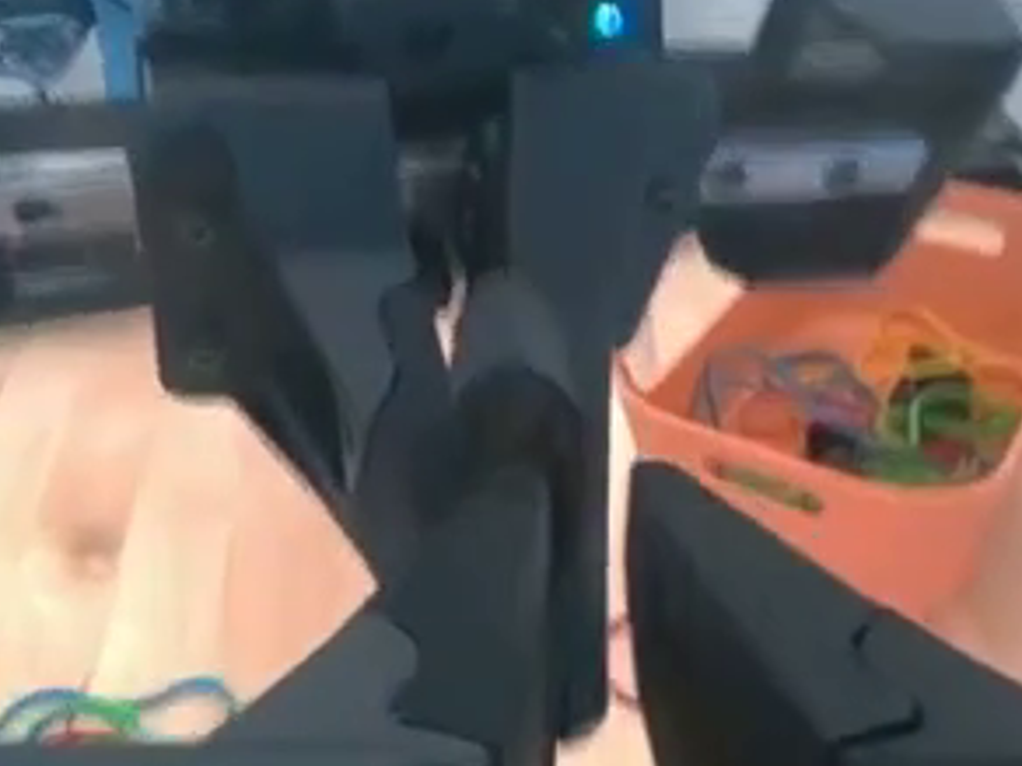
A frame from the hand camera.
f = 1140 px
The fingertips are 258 mm off the tabletop.
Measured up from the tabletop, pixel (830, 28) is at 274 mm.
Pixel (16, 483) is 0 mm above the tabletop.
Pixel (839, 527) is 54 mm above the tabletop.
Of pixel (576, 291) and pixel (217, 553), pixel (217, 553) is lower.
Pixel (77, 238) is 264 mm above the tabletop.
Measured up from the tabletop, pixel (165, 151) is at 282 mm.
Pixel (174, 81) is 287 mm above the tabletop.
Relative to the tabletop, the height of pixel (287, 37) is 287 mm.
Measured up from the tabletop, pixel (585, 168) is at 270 mm.
